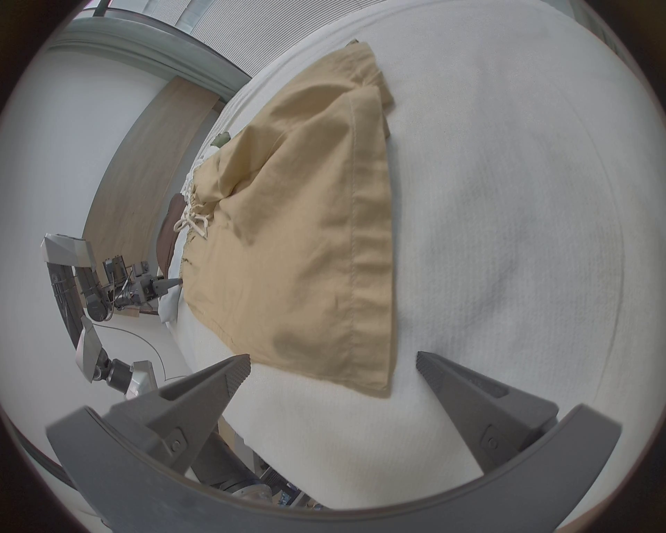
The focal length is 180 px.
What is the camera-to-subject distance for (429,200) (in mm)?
90

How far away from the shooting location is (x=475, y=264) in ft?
0.237

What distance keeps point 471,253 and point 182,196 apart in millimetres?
753

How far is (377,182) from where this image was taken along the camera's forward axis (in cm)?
8.6

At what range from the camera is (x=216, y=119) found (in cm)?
87.9

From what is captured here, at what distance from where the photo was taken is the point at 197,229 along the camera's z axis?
0.314m

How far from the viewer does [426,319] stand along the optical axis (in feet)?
0.270

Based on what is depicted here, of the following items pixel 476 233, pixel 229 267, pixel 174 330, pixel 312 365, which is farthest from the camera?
pixel 174 330

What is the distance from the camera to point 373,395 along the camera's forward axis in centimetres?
9.0

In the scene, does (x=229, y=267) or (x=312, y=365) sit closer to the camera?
(x=312, y=365)

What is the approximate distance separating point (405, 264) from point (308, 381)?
10.4 cm

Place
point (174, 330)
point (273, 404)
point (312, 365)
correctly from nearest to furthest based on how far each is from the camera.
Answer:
1. point (312, 365)
2. point (273, 404)
3. point (174, 330)

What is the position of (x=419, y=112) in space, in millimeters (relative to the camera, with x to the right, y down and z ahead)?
(65, -115, 99)

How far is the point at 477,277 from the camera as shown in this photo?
0.071 metres

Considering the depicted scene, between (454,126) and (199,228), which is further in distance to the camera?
(199,228)

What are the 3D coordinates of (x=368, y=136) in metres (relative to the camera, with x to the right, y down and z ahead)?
(0.020, -0.072, 0.084)

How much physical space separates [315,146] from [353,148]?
29 mm

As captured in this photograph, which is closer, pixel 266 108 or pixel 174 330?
pixel 266 108

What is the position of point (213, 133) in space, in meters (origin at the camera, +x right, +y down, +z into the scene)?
(-0.623, -0.702, 0.697)

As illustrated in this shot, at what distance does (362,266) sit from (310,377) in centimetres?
8.8

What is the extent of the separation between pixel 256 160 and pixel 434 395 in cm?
25.5

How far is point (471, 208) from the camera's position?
7.6 cm

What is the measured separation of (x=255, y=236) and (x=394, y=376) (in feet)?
0.515
